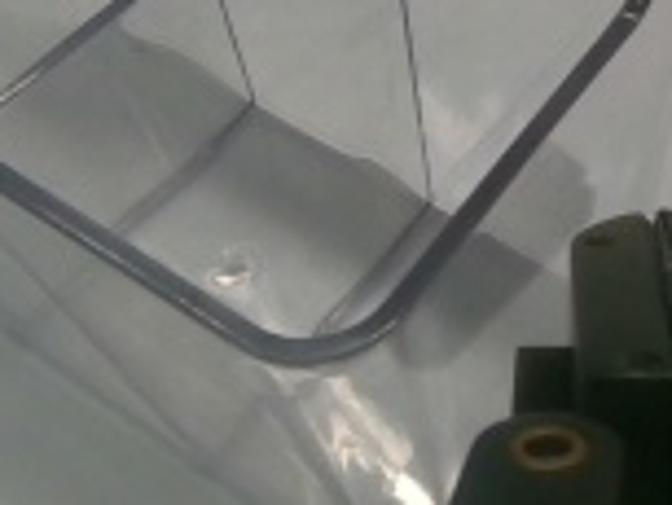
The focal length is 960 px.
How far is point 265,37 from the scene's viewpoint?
20.5cm

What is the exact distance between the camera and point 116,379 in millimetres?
154

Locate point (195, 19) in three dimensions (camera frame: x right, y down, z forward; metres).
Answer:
(-0.028, -0.049, 0.210)

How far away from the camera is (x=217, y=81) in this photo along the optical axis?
0.200 metres

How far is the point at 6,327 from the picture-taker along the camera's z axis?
171 millimetres

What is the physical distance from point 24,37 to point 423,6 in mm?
85

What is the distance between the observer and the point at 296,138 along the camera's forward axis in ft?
0.621

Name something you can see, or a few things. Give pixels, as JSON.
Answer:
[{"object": "clear divided box", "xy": [296, 129]}]

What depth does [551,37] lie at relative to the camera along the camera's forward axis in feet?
0.644

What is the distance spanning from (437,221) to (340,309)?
2.4 centimetres

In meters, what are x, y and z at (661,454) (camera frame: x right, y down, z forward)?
(0.026, 0.016, 0.074)

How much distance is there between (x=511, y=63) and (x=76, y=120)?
85 mm

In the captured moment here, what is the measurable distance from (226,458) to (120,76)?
0.294ft

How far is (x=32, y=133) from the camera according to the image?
7.81 inches

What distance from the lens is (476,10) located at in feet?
0.664
